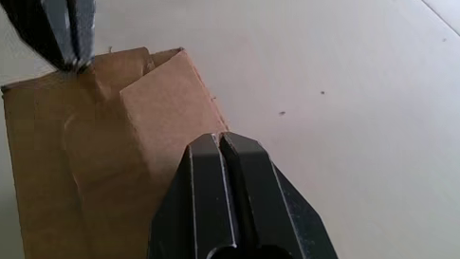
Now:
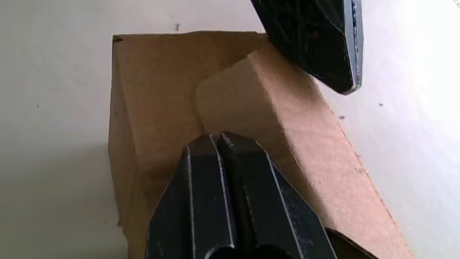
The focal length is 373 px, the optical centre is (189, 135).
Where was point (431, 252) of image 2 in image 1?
[379, 238]
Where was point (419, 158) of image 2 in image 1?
[364, 142]
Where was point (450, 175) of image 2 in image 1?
[396, 154]
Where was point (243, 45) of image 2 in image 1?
[133, 69]
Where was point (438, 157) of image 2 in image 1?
[383, 136]
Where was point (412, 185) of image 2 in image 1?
[357, 171]
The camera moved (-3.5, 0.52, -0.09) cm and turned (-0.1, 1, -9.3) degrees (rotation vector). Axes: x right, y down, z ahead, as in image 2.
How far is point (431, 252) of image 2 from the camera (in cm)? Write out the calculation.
Match in image 1: (379, 238)
Lens distortion: small
Corrected for the turn = (379, 238) rotated by (0.1, -1, 9.3) degrees = (352, 265)
Disparity in x = 352 - 431 = -79 px
Pixels from centre = 352 - 189 = 163 px
Depth = (focal length * move right - pixels from centre * move ahead) / disparity = (373 * (-3.5) - 163 * (-0.09)) / (-79) = (-1305.5 - (-14.67)) / (-79) = -1290.83 / (-79) = 16.3 cm
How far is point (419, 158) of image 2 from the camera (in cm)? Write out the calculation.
Match in image 1: (364, 142)
Lens distortion: small
Corrected for the turn = (364, 142) rotated by (0.1, -1, 9.3) degrees = (353, 169)
Disparity in x = 353 - 419 = -66 px
Pixels from centre = 353 - 189 = 164 px
Depth = (focal length * move right - pixels from centre * move ahead) / disparity = (373 * (-3.5) - 164 * (-0.09)) / (-66) = (-1305.5 - (-14.76)) / (-66) = -1290.74 / (-66) = 19.6 cm
